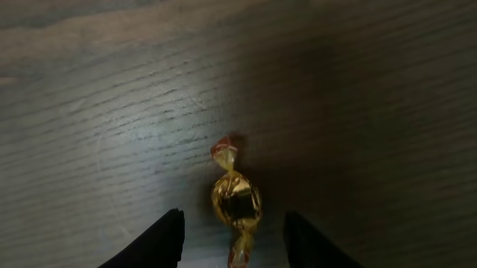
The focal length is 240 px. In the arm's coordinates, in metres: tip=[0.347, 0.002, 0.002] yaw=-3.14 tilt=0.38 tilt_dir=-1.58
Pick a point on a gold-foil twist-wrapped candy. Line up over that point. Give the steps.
Gold-foil twist-wrapped candy: at (235, 200)
Where the gripper would land: (237, 211)
Error right in the image ≈ -0.001 m
Error up in the image ≈ 0.005 m
Image right, in the arm's axes = (cos(yaw), sin(yaw)) = (cos(-3.14), sin(-3.14)) = (-1.000, -0.002)
Image up, in the arm's axes = (-sin(yaw), cos(yaw)) = (0.002, -1.000)
Move = error right · image right + error up · image up = -0.001 · (-1.000, -0.002) + 0.005 · (0.002, -1.000) = (0.001, -0.005) m
New position = tip + move = (0.347, 0.002) + (0.001, -0.005) = (0.348, -0.003) m
Length of the move = √(0.001² + (-0.005)²) = 0.005 m
Lined up to begin with (within 0.02 m)? 0.005 < 0.02, so yes
